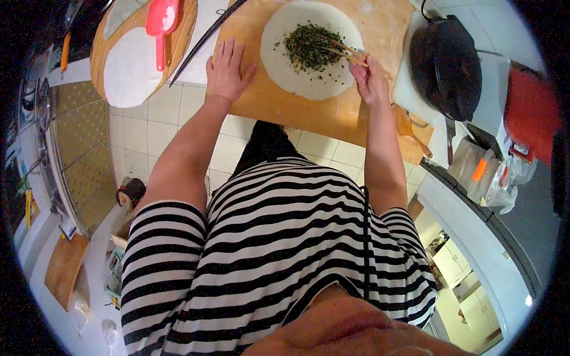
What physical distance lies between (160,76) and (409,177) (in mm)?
1987

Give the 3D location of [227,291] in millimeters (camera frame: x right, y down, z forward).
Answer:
(-48, 98, 122)

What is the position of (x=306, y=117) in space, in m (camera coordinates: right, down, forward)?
(0.053, -0.145, 0.457)

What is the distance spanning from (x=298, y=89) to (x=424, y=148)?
0.508m

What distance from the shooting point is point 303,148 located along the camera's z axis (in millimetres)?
1297

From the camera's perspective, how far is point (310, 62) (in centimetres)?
37.6

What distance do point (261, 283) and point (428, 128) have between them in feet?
2.212

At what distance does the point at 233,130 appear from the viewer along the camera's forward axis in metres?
1.130

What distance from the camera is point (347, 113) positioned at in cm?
45.7

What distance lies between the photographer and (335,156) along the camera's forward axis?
1410 millimetres

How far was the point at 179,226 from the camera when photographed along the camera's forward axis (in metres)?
0.165

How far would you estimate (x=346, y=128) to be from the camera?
47.9 centimetres

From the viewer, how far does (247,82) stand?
0.386 meters

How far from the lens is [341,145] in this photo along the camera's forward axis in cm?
136.5

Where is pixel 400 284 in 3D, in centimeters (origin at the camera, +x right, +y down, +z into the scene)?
(13.2, 12.7, 15.0)
